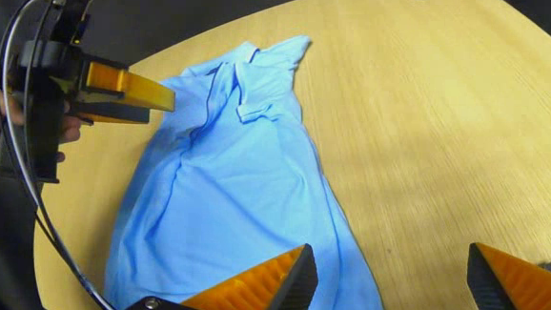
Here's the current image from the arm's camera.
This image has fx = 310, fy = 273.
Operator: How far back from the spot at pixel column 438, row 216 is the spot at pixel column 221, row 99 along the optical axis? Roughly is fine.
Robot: From the camera, the spot at pixel column 221, row 99 is more distant than the spot at pixel column 438, row 216 by 22 cm.
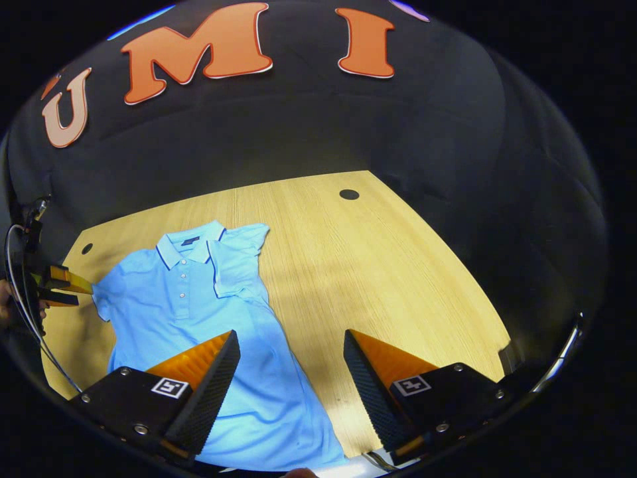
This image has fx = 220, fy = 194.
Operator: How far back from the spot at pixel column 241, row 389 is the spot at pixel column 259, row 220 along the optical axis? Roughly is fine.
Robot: From the camera, the spot at pixel column 259, row 220 is more distant than the spot at pixel column 241, row 389 by 27 cm.
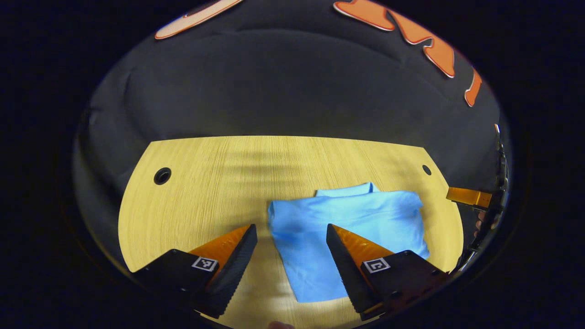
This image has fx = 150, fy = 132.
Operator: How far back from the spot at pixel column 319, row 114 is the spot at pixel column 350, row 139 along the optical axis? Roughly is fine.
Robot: From the camera, the spot at pixel column 350, row 139 is more distant than the spot at pixel column 319, row 114 by 10 cm.
